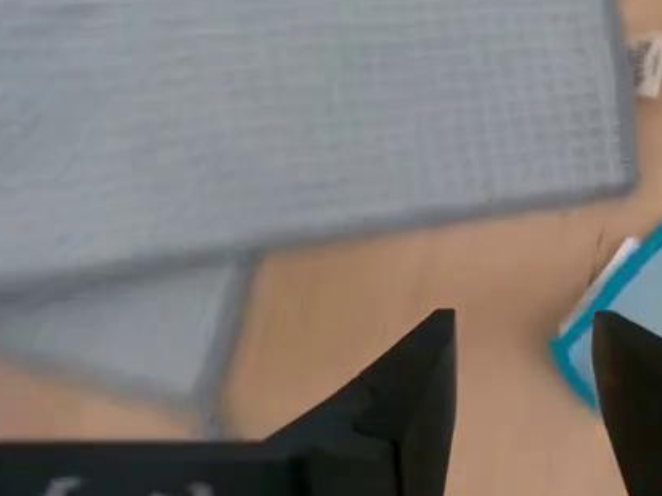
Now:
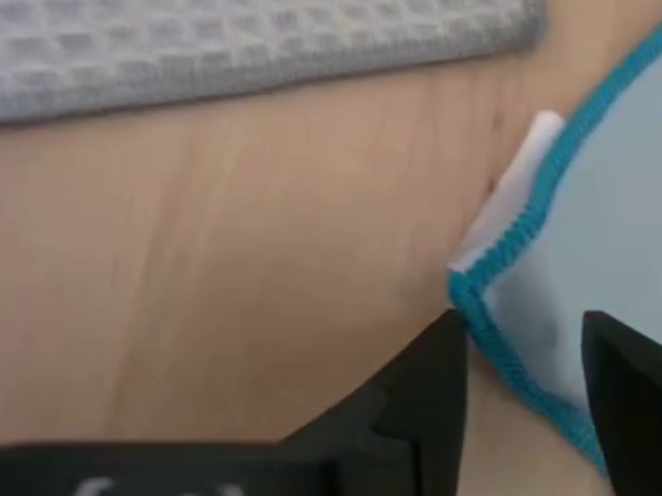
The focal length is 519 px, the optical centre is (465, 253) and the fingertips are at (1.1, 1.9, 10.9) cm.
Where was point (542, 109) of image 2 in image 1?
[628, 236]
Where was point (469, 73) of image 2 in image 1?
[586, 213]
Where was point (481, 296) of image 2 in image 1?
[568, 351]
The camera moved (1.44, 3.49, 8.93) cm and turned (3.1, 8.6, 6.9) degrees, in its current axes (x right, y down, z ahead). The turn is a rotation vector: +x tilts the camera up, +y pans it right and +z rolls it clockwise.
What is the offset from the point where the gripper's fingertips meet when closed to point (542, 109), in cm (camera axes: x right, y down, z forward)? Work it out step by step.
Same point in image 1: (628, 236)
Lens distortion: small
Corrected for the turn = (628, 236) rotated by (-3.1, -8.6, -6.9) degrees = (544, 250)
Parallax in y = 250 - 109 = 141 px
Pixels from centre = 250 - 253 = -3 px
Depth = (focal length × move down - pixels from centre × move ahead) / parallax = (519 × 3.49 - (-3) × 8.93) / 141 = (1811.31 - (-26.79)) / 141 = 1838.1 / 141 = 13.0 cm
Right of the camera = (x - centre x) × depth / focal length = (542 - 465) × 13.0 / 519 = 1.9 cm
Down from the camera = (y - centre y) × depth / focal length = (109 - 253) × 13.0 / 519 = -3.6 cm
Offset = (right, down, depth) - fingertips = (1.9, -3.6, 13.0) - (1.1, 1.9, 10.9) = (0.8, -5.5, 2.1) cm
Would the fingertips close on that exact spot? no
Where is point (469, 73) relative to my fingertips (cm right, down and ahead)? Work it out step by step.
Same point in image 1: (586, 213)
Lens distortion: small
Corrected for the turn = (586, 213) rotated by (-3.1, -8.6, -6.9) degrees = (502, 232)
Parallax in y = 232 - 73 = 159 px
Pixels from centre = 232 - 253 = -21 px
Depth = (focal length × move down - pixels from centre × move ahead) / parallax = (519 × 3.49 - (-21) × 8.93) / 159 = (1811.31 - (-187.53)) / 159 = 1998.84 / 159 = 12.6 cm
Right of the camera = (x - centre x) × depth / focal length = (469 - 465) × 12.6 / 519 = 0.1 cm
Down from the camera = (y - centre y) × depth / focal length = (73 - 253) × 12.6 / 519 = -4.4 cm
Offset = (right, down, depth) - fingertips = (0.1, -4.4, 12.6) - (1.1, 1.9, 10.9) = (-1.0, -6.3, 1.7) cm
Would the fingertips close on that exact spot? no
